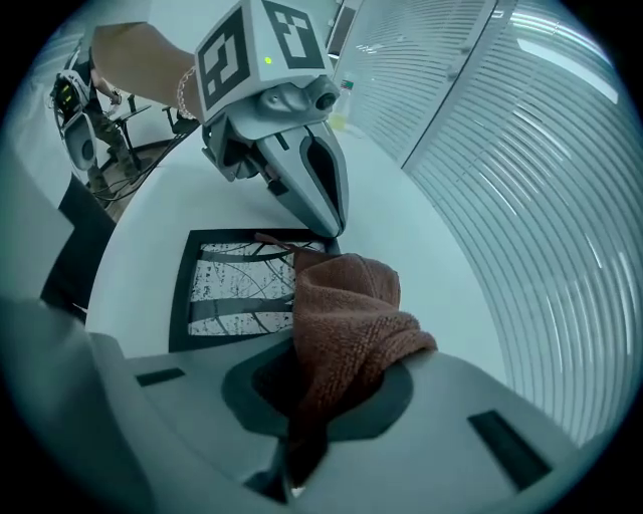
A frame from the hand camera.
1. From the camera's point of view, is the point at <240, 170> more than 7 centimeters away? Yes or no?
Yes
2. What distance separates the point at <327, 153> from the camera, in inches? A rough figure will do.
Roughly 5 inches.
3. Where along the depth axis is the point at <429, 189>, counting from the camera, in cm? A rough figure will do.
That's 34 centimeters.
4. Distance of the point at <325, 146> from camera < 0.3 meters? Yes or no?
Yes
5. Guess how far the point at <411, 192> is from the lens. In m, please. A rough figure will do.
Approximately 0.33 meters.
